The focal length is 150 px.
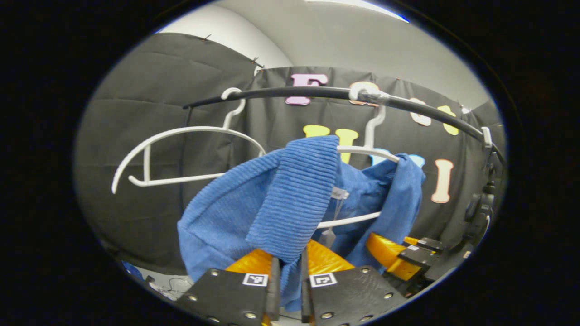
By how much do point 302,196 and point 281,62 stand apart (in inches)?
128.02

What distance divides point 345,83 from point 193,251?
116.7 cm

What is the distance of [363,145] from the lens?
0.782m

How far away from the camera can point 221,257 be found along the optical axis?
98 millimetres

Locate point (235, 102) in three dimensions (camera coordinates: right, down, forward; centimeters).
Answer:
(-42.9, -55.9, 99.2)

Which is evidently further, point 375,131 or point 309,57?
point 309,57

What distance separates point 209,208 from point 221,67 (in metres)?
1.224

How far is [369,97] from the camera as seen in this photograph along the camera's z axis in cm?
13.9

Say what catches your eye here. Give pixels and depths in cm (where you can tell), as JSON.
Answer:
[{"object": "white hanger", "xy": [362, 151]}, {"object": "black rail", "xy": [317, 93], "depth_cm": 16.6}, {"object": "blue corduroy shirt", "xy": [272, 199], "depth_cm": 10.1}]

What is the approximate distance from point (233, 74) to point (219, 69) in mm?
151

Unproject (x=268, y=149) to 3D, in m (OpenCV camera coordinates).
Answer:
(-0.155, -0.122, 1.025)

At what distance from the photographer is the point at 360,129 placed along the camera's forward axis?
789 millimetres

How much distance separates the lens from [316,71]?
0.906 meters

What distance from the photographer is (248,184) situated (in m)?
0.114

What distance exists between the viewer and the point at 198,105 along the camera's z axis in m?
0.292

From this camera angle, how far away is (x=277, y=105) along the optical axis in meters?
1.003

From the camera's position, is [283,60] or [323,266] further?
[283,60]

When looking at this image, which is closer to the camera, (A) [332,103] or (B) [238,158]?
(A) [332,103]
